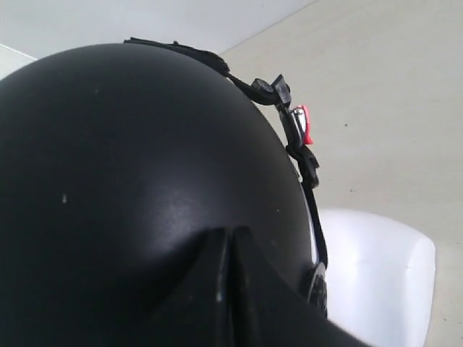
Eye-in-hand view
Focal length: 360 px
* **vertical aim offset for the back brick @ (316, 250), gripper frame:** not found
